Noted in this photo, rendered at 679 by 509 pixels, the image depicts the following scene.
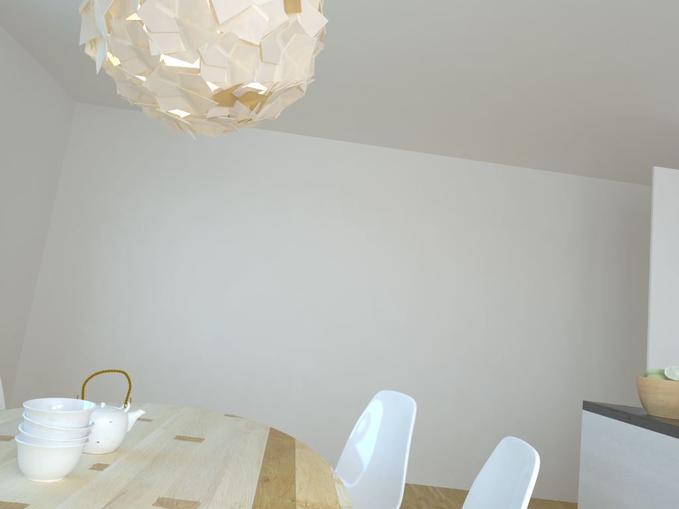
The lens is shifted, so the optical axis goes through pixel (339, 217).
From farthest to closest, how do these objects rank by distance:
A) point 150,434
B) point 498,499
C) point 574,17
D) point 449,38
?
point 449,38, point 574,17, point 150,434, point 498,499

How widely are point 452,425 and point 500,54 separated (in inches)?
117

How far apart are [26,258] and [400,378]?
3.04 m

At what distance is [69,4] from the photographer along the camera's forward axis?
3.28 metres

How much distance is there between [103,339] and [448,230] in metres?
2.94

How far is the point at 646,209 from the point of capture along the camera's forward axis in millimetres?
5172

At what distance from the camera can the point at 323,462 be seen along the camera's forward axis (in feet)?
5.82

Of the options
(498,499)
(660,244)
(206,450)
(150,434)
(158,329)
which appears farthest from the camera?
(158,329)

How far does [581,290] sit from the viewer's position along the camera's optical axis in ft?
16.4

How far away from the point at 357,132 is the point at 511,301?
1923mm

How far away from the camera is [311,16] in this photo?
4.85ft

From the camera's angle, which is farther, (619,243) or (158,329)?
(619,243)

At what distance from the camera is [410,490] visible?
14.5 ft

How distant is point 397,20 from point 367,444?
2042mm

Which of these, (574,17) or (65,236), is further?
(65,236)

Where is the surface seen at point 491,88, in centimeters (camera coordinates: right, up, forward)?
(94, 80, 366)

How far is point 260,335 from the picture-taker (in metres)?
4.73

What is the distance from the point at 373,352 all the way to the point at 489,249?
1.32 meters

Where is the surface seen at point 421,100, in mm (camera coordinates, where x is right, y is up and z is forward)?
(556, 795, 3982)

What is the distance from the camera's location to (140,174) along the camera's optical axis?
488cm

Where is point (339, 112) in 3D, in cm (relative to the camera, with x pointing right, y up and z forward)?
(0, 79, 440)

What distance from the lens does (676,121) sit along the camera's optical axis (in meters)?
3.79

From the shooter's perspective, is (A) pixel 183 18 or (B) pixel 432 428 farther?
(B) pixel 432 428
